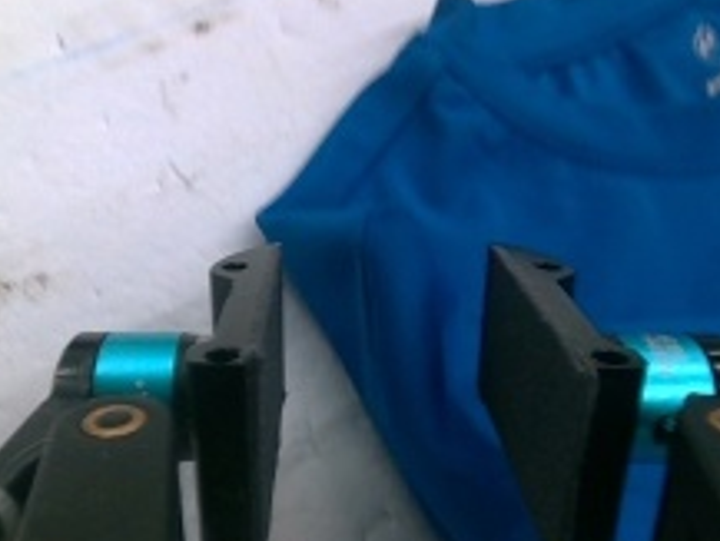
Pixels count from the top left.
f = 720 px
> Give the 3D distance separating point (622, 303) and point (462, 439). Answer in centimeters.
5.1 cm.
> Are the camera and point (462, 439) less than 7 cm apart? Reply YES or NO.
NO.
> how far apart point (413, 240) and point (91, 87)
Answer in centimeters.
7.1 cm.
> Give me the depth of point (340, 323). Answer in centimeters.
12.6 cm.
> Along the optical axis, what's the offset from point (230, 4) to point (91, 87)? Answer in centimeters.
-2.2 cm.
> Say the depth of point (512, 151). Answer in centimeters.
15.7 cm.
